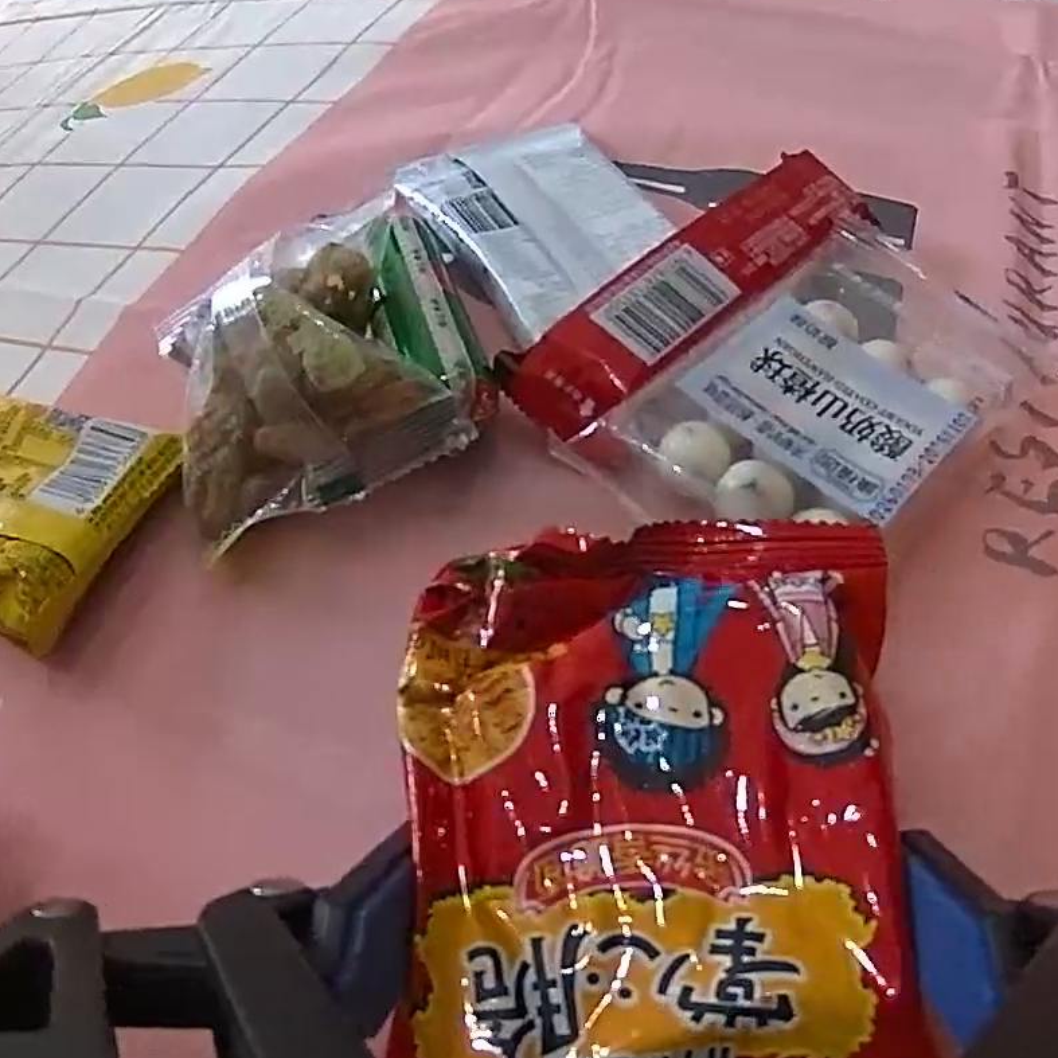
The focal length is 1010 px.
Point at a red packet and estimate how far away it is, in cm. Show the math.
Position in the image: (644, 742)
Edge pixels: (413, 832), (896, 825)
Span in the image = sqrt((896 - 413)^2 + (832 - 825)^2) = 483 px
Real span ≈ 6.4 cm
Depth = focal length * real span / span in the image = 1010 * 6.4 / 483 = 13.4 cm
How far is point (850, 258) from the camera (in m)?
0.25
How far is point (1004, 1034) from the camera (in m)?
0.07
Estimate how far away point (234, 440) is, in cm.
19.5
